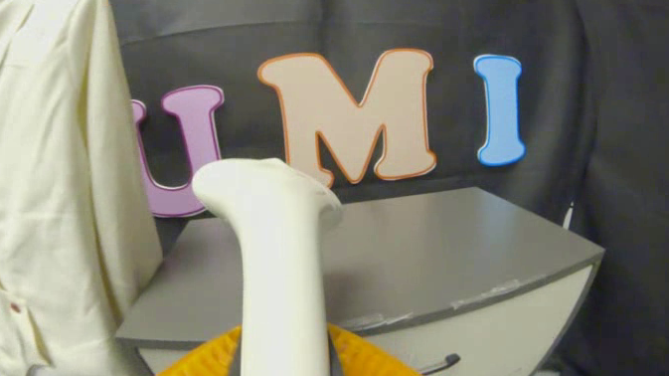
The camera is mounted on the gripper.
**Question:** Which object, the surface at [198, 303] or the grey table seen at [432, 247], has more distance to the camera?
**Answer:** the grey table seen at [432, 247]

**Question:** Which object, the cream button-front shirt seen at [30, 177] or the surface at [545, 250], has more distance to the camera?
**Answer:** the surface at [545, 250]

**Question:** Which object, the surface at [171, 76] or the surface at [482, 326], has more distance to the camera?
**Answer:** the surface at [171, 76]

